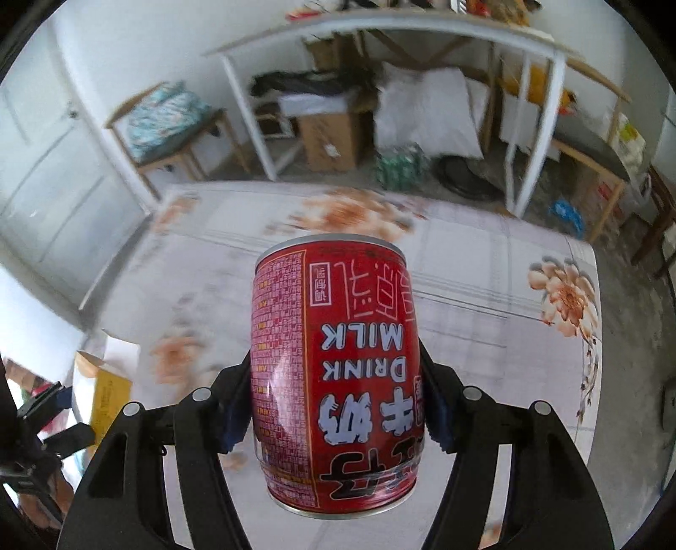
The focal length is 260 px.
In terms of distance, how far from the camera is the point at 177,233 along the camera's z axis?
34.5 cm

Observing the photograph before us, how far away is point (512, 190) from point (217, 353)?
46.71 inches

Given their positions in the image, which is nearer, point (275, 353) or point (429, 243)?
point (275, 353)

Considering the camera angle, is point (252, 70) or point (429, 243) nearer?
point (429, 243)

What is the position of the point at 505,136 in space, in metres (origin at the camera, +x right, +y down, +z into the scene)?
(0.912, -0.773, 1.035)

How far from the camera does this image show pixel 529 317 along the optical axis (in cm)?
19.2

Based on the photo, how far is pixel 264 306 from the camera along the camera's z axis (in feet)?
0.27

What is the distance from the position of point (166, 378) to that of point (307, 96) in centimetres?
105.6

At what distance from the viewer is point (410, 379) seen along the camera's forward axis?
73 mm

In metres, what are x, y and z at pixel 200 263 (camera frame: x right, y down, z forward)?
(-0.172, -0.020, 0.299)

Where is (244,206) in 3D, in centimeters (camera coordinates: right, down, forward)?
(-13.0, -10.2, 34.4)

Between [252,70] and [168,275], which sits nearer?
[168,275]

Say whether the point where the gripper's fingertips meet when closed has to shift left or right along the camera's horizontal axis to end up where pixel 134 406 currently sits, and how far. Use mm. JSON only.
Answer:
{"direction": "left", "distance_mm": 68}

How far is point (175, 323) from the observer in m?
0.26

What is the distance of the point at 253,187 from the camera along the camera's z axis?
366mm

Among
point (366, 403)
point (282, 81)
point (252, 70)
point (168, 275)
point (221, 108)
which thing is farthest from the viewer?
point (252, 70)

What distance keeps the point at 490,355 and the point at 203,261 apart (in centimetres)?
33.0

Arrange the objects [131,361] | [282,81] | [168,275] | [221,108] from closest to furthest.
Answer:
[131,361]
[168,275]
[282,81]
[221,108]

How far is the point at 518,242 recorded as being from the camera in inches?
9.43

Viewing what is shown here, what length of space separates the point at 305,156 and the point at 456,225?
4.027 feet

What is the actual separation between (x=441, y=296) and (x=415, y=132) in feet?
3.67

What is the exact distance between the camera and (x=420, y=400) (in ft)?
0.24

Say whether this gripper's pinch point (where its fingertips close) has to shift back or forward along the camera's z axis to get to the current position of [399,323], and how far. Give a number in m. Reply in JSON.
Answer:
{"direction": "back", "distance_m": 0.053}

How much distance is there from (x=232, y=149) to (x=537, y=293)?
5.930 feet

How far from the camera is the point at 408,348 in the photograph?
76mm

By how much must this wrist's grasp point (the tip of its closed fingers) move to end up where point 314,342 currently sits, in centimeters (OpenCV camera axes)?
(-0.7, -2.0, -6.0)

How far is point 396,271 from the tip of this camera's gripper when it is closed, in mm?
63
